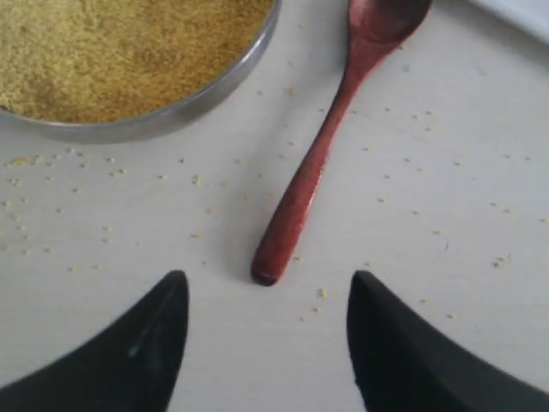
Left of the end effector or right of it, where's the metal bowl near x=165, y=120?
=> left
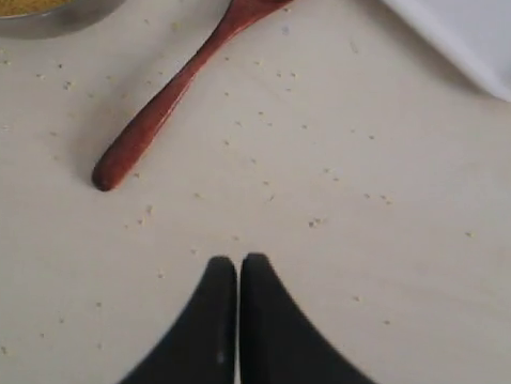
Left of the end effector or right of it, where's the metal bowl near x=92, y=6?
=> left
